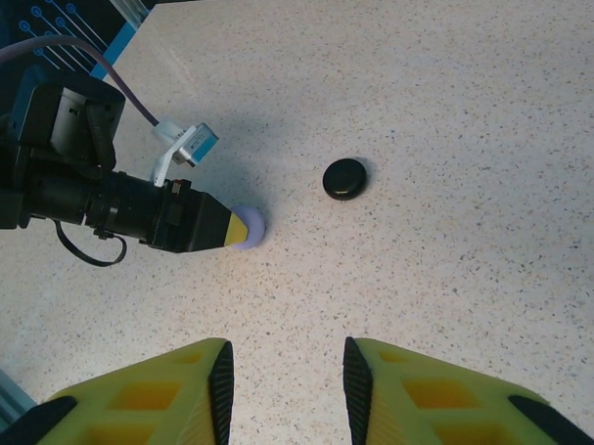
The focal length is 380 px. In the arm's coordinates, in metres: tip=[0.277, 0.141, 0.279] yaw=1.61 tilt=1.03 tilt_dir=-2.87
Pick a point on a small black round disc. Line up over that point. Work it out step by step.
Small black round disc: pixel (344, 178)
Where the gripper would land: (407, 410)
Gap right in the picture ≈ -0.027 m
Gap up in the picture ≈ 0.223 m
Picture right, in the arm's axes = (cos(yaw), sin(yaw)) = (cos(1.61), sin(1.61)) = (-0.039, 0.999)
Picture up, in the arm's axes = (-sin(yaw), cos(yaw)) = (-0.999, -0.039)
Move = gap right · picture right + gap up · picture up = -0.027 · (-0.039, 0.999) + 0.223 · (-0.999, -0.039) = (-0.222, -0.036) m
New position = tip + move = (0.277, 0.141) + (-0.222, -0.036) = (0.055, 0.105) m
Length of the move = √((-0.222)² + (-0.036)²) = 0.225 m
Lined up before moving (within 0.02 m)? 0.225 ≥ 0.02, so no
